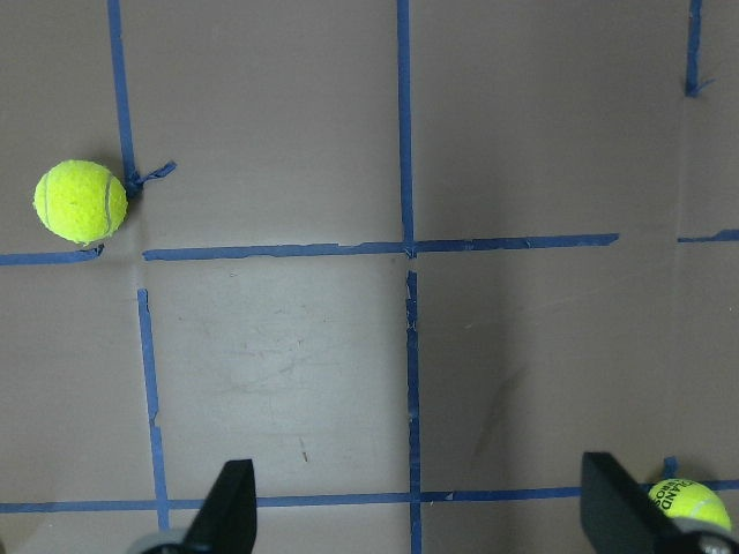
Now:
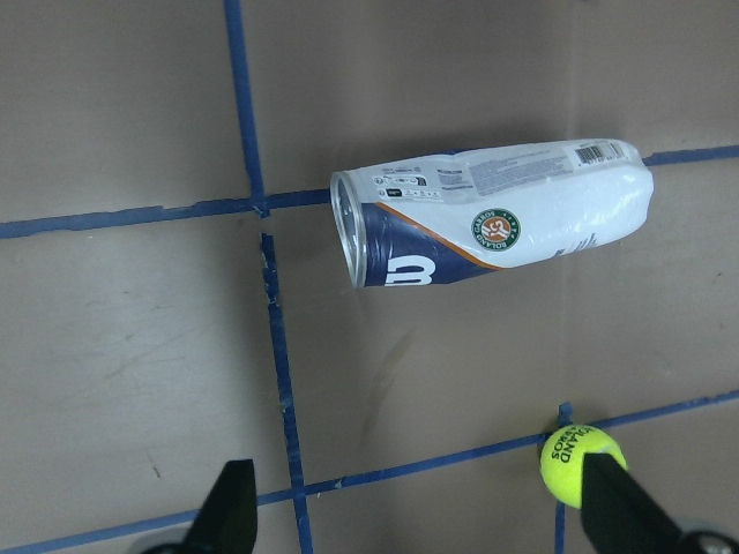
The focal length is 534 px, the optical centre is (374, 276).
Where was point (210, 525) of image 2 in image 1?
on the gripper
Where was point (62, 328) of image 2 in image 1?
[255, 328]
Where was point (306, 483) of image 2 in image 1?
[422, 490]
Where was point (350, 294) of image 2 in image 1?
[474, 328]
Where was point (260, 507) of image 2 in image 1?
[381, 504]
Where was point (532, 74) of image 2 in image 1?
[647, 156]
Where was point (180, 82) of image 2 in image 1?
[363, 154]
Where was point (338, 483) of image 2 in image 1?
[450, 495]
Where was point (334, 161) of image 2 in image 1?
[472, 217]
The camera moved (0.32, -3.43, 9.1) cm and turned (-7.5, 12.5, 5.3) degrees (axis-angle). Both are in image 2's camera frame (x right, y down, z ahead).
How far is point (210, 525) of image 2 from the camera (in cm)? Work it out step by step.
In image 1: it moves with the camera, so can't triangulate
Depth ~ 11.3 cm
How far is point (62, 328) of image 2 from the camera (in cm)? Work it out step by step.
In image 1: (255, 328)
Lens distortion: small
With the camera's turn undone = (255, 328) rotated by (7.5, -12.5, -5.3) degrees = (128, 276)
Disparity in x = 128 - 62 = 66 px
Pixels from centre = 128 - 374 = -246 px
Depth = (focal length * move right - pixels from centre * move ahead) / disparity = (534 * 0.32 - (-246) * 9.1) / 66 = (170.88 - (-2238.6)) / 66 = 2409.48 / 66 = 36.5 cm
